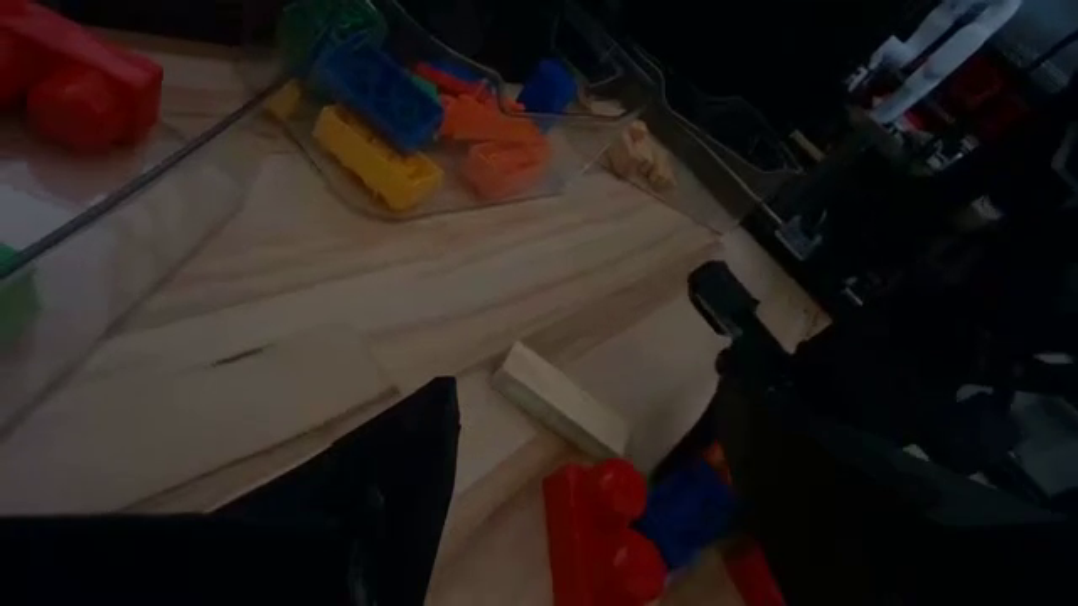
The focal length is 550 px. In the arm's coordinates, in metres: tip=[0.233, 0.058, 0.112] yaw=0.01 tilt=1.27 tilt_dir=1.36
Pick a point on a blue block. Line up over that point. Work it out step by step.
Blue block: at (368, 83)
Spot straight below the gripper: below the image
Offset right in the image ≈ -0.078 m
Offset up in the image ≈ 0.239 m
Image right, in the arm's axes = (cos(yaw), sin(yaw)) = (cos(0.01), sin(0.01)) = (1.000, 0.010)
Image up, in the arm's axes = (-sin(yaw), cos(yaw)) = (-0.010, 1.000)
Move = offset right × image right + offset up × image up = -0.078 × (1.000, 0.010) + 0.239 × (-0.010, 1.000) = (-0.080, 0.238) m
Target = tip + move = (0.233, 0.058) + (-0.080, 0.238) = (0.153, 0.296) m
Distance to move = √((-0.080)² + 0.238²) = 0.251 m
Lined up already (within 0.02 m)? 0.251 ≥ 0.02, so no
